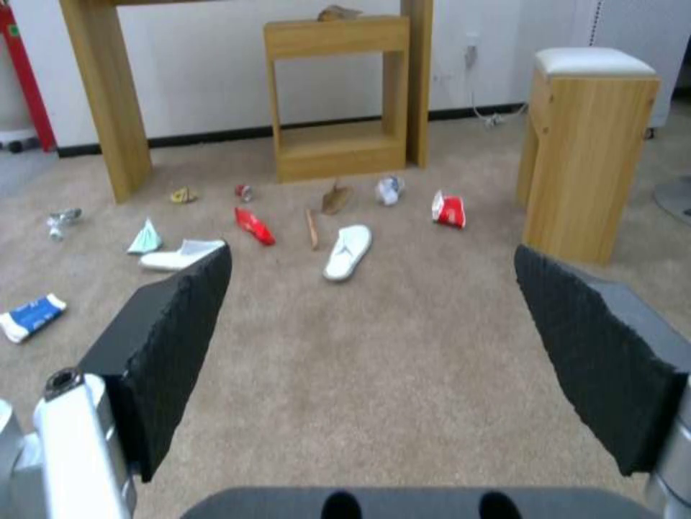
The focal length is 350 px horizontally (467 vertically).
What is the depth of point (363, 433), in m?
0.65
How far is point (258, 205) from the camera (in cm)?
137.7
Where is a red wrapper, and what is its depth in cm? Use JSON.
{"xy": [447, 207], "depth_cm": 119.4}
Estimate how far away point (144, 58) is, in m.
1.83
